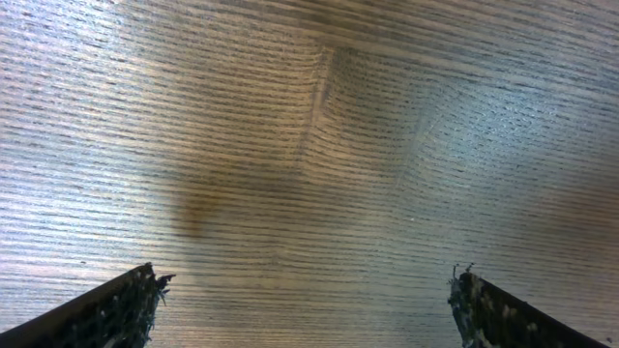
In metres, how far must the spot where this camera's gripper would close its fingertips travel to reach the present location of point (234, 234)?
0.034

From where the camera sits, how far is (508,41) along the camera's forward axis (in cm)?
9.6

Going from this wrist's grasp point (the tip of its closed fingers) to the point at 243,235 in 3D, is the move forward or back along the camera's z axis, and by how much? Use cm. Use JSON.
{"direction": "forward", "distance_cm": 1.8}

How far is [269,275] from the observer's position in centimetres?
12.4

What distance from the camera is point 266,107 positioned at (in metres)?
0.094

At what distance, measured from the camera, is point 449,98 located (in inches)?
3.99

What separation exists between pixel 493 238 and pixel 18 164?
0.172 metres

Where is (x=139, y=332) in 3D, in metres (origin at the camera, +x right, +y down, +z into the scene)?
(-0.048, 0.044, 0.087)

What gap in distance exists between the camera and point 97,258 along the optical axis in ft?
0.356

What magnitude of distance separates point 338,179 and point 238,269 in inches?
2.05

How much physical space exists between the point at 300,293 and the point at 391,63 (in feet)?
0.311

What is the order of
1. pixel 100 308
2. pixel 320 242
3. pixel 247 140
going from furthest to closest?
pixel 320 242, pixel 247 140, pixel 100 308

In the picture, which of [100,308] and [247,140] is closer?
[100,308]

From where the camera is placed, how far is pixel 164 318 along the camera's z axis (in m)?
0.126

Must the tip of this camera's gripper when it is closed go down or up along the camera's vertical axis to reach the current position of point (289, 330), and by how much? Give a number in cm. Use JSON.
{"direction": "down", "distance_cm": 3.6}

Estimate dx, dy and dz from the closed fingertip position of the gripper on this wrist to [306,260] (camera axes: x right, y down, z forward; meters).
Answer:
(-0.001, 0.000, 0.028)

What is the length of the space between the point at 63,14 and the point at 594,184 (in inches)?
7.50

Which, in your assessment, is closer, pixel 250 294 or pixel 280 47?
pixel 280 47

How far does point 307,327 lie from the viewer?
0.141m

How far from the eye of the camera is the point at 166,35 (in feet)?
0.267

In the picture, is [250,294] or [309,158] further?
[250,294]

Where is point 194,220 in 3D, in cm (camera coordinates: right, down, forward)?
(-4.0, 1.6, 10.7)

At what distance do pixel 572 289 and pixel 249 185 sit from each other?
172 millimetres

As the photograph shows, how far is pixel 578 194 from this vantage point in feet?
0.425

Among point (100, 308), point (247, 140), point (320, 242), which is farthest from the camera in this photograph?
point (320, 242)

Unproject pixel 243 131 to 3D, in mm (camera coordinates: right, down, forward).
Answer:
(-21, -13, 96)

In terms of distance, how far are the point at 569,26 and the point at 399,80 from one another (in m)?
0.056
